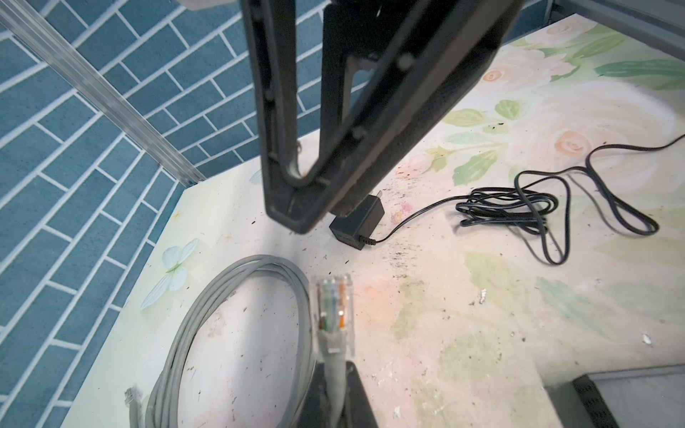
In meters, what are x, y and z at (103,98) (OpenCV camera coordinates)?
(-0.422, -0.231, 0.441)

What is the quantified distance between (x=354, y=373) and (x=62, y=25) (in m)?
0.64

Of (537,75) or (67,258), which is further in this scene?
(67,258)

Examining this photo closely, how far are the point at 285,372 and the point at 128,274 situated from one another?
0.39 meters

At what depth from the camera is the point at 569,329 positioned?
0.15 meters

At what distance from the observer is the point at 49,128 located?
1.256ft

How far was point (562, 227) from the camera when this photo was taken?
0.18m

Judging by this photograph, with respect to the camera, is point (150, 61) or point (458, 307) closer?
point (458, 307)

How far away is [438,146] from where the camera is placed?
0.942ft

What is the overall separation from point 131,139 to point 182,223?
0.21m

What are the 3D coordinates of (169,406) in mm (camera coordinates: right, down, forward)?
(-164, 162, 239)

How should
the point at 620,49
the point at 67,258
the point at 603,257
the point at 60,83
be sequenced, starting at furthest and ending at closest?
1. the point at 60,83
2. the point at 67,258
3. the point at 620,49
4. the point at 603,257

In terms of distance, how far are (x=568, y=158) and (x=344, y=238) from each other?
21.1 cm

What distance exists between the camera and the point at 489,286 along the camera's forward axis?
0.18 m

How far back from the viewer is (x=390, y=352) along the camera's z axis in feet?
0.60

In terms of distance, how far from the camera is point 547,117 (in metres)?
0.25

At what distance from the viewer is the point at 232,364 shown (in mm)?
236

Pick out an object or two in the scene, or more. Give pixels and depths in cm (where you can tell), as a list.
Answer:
- bundled thin cord [519,207]
- black power adapter [356,222]: 23.9 cm
- clear plug [334,300]
